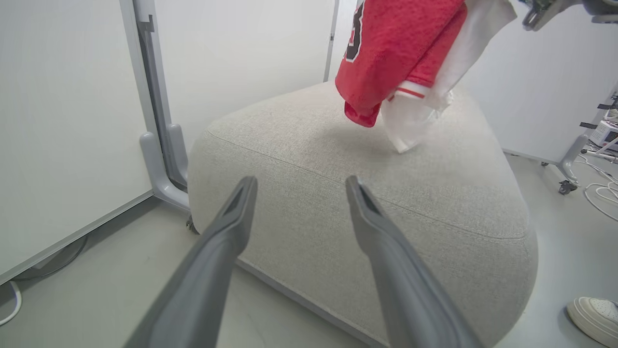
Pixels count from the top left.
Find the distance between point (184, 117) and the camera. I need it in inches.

27

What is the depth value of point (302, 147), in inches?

14

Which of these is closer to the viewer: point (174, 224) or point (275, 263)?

point (275, 263)

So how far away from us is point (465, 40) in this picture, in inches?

9

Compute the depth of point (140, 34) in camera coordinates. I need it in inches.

20

